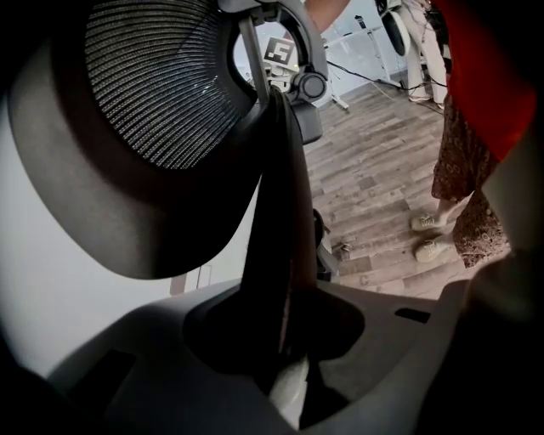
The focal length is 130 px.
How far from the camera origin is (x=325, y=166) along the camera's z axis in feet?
4.24

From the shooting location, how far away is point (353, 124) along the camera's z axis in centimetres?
122.7

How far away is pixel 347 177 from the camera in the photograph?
42.43 inches

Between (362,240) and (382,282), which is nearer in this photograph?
(382,282)

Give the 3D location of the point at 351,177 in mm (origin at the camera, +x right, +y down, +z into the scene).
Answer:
(736, -358, 1047)

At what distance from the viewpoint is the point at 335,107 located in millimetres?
1535

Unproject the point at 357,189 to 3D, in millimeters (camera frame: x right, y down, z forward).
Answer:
(740, -231, 976)

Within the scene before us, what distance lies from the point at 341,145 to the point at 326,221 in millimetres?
914

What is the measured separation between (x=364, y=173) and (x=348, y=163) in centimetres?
20.7

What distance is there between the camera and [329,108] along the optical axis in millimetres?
1613

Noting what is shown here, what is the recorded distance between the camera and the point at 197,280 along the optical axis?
41.5 cm

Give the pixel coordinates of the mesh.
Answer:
(161, 85)

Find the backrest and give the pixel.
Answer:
[276,212]

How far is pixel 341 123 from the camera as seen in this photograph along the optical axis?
4.453 ft

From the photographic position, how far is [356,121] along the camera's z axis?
120.9 centimetres

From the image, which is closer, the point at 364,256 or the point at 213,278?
the point at 213,278

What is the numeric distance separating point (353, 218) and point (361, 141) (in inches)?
34.83

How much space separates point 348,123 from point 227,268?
1980mm

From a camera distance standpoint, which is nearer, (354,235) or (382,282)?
(382,282)
